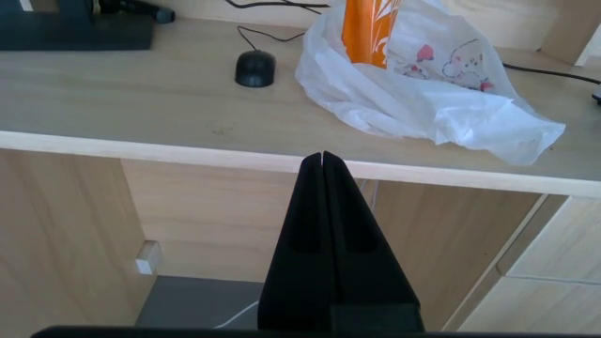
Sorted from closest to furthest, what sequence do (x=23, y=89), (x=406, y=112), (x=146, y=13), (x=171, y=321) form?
(x=406, y=112) → (x=23, y=89) → (x=146, y=13) → (x=171, y=321)

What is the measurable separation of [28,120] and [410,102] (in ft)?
1.150

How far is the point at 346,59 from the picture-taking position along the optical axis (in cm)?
31.5

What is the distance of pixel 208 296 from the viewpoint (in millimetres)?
1084

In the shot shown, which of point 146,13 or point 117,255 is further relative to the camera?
point 117,255

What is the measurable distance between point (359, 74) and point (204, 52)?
260 mm

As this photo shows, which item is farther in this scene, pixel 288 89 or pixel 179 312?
pixel 179 312

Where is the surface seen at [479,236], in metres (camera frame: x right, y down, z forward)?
(0.235, 0.073, 0.387)

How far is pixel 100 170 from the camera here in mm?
740

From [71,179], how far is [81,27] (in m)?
0.335

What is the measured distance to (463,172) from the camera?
0.274 metres

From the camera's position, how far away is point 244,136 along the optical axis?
28.9cm

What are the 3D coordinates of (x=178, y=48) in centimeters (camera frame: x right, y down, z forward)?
(-17.4, -19.5, 45.4)

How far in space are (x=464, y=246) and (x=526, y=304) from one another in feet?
0.317

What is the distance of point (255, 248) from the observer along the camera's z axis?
103.2 cm

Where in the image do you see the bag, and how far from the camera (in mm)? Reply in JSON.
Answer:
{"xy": [441, 89], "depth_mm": 240}

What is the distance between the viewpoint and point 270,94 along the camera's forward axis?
1.185 feet

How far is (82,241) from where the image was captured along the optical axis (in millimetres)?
702
